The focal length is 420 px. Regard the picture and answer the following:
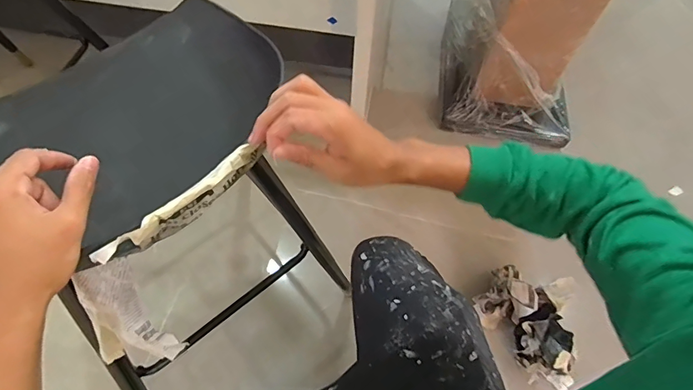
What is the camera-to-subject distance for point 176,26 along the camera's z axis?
1.993ft

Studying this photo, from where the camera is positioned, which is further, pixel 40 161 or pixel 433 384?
pixel 433 384

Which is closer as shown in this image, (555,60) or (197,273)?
(197,273)

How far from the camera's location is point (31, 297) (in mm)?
300

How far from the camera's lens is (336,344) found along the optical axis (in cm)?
97.3

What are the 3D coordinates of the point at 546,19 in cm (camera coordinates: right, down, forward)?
(49.2, -43.5, 104.2)

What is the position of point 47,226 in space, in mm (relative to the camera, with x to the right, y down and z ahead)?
(-225, 24, 313)

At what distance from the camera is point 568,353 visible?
0.92 metres

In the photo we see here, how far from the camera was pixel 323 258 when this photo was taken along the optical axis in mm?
854

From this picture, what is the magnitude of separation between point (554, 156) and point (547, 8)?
2.484ft

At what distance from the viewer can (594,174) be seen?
43.4 centimetres

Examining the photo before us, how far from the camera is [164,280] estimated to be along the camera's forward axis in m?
1.05

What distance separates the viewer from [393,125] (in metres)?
1.31

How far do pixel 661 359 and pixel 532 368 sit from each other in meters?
0.71

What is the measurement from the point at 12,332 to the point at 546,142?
134.8 cm

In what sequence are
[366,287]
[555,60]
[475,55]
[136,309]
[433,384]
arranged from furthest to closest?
[475,55] > [555,60] > [366,287] > [433,384] > [136,309]

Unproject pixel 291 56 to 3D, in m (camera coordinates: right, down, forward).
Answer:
(-0.170, -0.423, 1.272)

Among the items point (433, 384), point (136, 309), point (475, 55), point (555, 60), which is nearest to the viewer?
point (136, 309)

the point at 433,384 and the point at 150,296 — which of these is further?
the point at 150,296

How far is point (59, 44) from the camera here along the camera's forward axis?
1409 mm

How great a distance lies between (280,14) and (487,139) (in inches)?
27.69

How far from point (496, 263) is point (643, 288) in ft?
2.54
